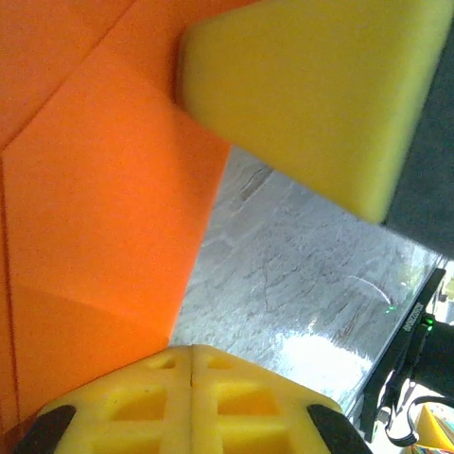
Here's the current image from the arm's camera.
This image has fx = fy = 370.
**Question:** For alignment with the orange sheet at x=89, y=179, is a rightward move of the end effector required?
**Answer:** No.

**Question:** To get the orange sheet straight ahead of the gripper, up or down in its camera view?
**Answer:** Up.

